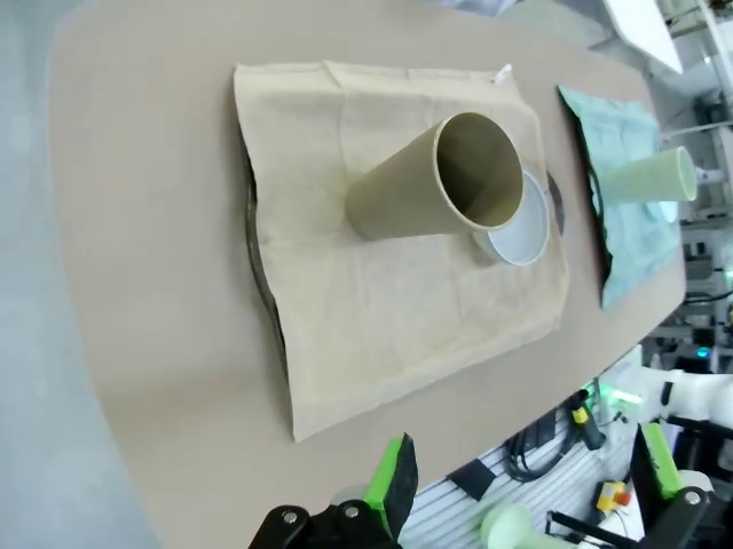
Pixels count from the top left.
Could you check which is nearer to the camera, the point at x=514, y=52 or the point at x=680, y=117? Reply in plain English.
The point at x=514, y=52, I think.

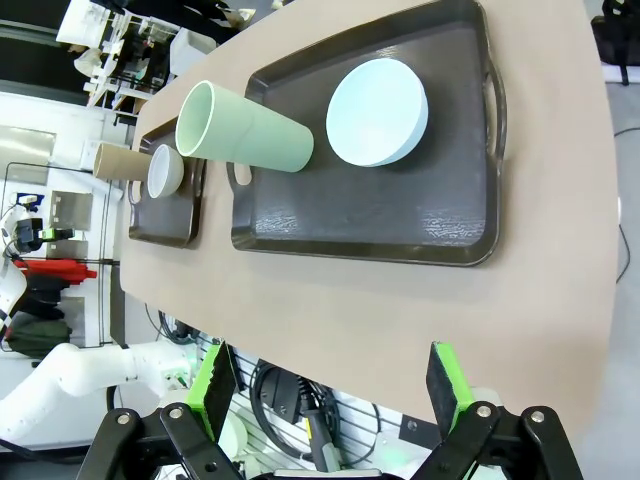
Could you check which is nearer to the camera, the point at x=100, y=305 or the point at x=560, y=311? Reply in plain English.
The point at x=560, y=311, I think.

